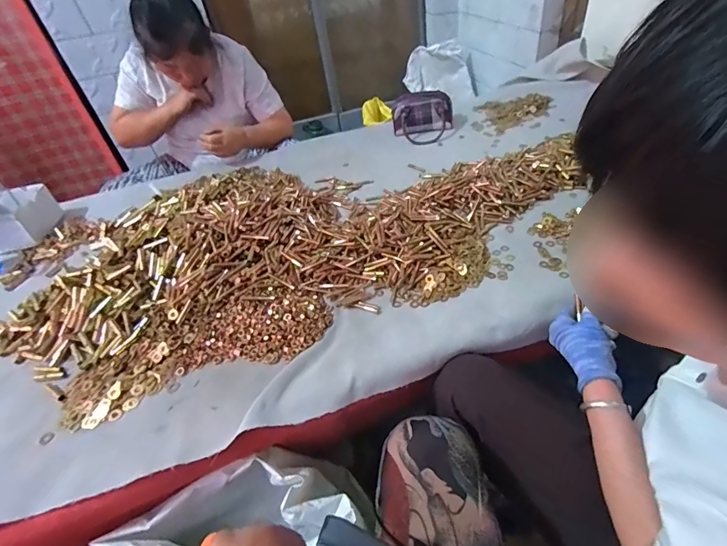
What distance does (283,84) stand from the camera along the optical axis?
1.877 metres

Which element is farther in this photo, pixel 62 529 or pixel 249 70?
pixel 249 70

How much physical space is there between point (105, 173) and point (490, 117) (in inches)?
62.64

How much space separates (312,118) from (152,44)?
97.8 cm

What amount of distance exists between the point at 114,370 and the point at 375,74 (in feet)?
6.084

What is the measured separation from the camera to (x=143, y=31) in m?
1.039

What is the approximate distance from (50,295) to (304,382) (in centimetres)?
49.5

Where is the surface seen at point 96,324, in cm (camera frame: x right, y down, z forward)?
(-44.5, 8.5, 71.4)

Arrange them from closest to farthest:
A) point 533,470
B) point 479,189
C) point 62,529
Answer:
point 62,529 < point 533,470 < point 479,189

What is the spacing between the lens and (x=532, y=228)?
76.1 centimetres

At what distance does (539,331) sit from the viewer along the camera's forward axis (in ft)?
1.997

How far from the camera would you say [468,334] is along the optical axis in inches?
24.25

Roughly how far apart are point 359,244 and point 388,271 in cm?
8.3

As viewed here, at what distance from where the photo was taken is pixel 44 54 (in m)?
1.529

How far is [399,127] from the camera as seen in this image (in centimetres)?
113.3

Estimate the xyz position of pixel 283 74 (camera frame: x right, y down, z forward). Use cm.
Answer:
(-36.8, -93.4, 185.9)

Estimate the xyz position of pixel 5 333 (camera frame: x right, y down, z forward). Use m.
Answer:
(-0.602, 0.101, 0.735)

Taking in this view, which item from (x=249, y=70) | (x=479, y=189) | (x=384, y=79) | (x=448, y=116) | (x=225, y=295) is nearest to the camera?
(x=225, y=295)

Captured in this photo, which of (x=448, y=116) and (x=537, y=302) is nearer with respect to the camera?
(x=537, y=302)

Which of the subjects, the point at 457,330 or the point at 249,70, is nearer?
the point at 457,330

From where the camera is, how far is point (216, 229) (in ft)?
2.577

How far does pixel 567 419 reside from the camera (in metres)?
0.592

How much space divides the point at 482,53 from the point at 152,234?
158.0 cm
